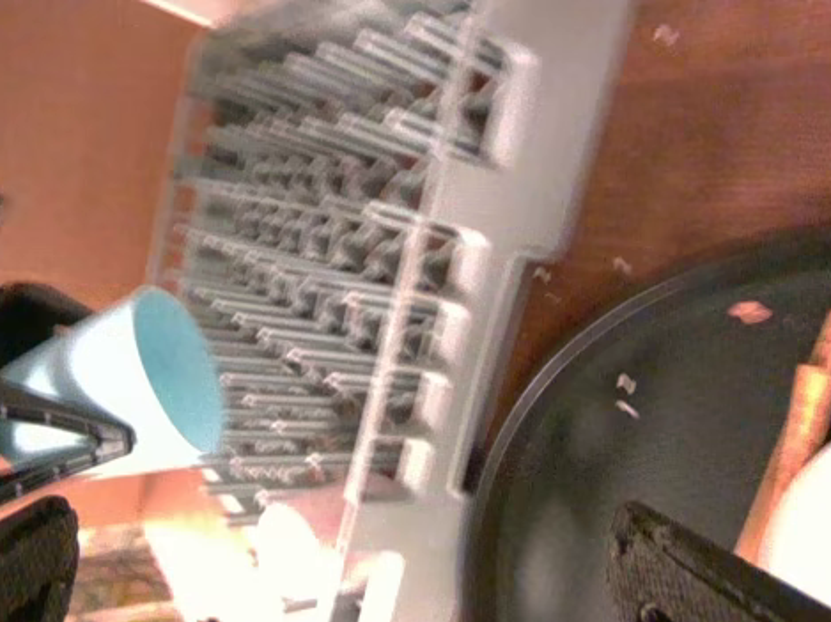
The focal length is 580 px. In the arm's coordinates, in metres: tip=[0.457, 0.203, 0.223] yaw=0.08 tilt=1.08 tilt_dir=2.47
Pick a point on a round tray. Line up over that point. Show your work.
Round tray: pixel (665, 443)
Spot straight below the gripper: (793, 482)
Offset right in the picture ≈ -0.055 m
Offset up in the picture ≈ 0.014 m
Picture right, in the arm's axes = (cos(yaw), sin(yaw)) = (cos(0.08), sin(0.08)) = (0.997, 0.080)
Picture up, in the arm's axes = (-sin(yaw), cos(yaw)) = (-0.080, 0.997)
Move = offset right * picture right + offset up * picture up = -0.055 * (0.997, 0.080) + 0.014 * (-0.080, 0.997) = (-0.056, 0.010) m
New position = tip + move = (0.457, 0.203) + (-0.056, 0.010) = (0.401, 0.213) m
Distance to move = sqrt((-0.056)^2 + 0.010^2) = 0.057 m
Lined up to begin with (within 0.02 m)? 0.057 >= 0.02, so no
